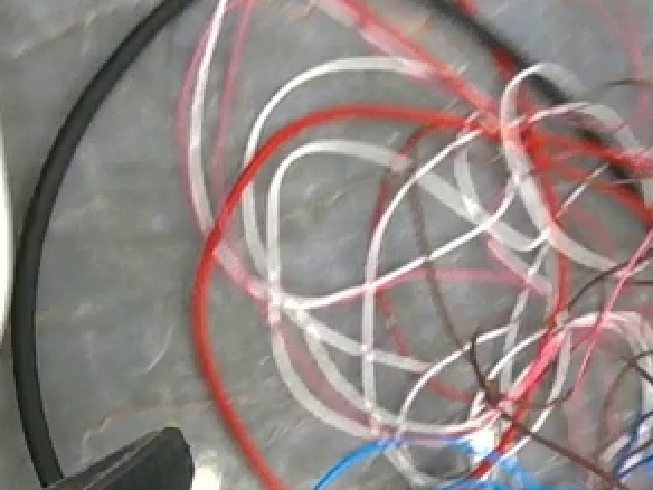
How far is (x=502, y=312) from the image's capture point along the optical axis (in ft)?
1.03

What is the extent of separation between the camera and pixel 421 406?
0.966ft

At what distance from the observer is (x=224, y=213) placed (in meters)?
0.28

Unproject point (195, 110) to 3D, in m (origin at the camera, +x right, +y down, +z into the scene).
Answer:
(-0.039, -0.041, 0.285)

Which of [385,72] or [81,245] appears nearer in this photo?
[81,245]

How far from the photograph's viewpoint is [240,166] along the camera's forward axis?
0.941 feet

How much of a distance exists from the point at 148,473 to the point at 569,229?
238 mm

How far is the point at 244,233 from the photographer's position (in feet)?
0.93

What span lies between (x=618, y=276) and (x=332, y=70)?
138 mm

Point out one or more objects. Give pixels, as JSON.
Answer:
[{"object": "cables", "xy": [493, 392]}, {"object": "thick black cable", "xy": [32, 245]}]

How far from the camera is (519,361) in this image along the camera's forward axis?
312 mm

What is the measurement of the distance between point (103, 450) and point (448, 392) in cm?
11.5

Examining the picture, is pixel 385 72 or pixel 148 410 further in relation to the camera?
pixel 385 72

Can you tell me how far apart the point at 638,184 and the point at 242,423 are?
0.640ft

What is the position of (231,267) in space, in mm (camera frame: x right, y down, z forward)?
(-29, 7, 279)

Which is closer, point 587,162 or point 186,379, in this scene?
point 186,379

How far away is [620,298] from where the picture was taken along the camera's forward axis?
33.9 centimetres

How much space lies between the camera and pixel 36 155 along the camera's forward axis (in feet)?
0.86
